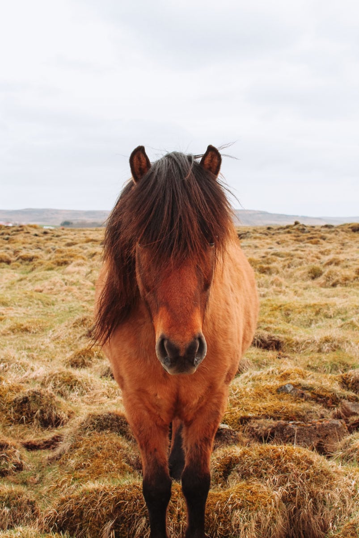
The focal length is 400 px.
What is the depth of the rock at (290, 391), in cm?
465.2
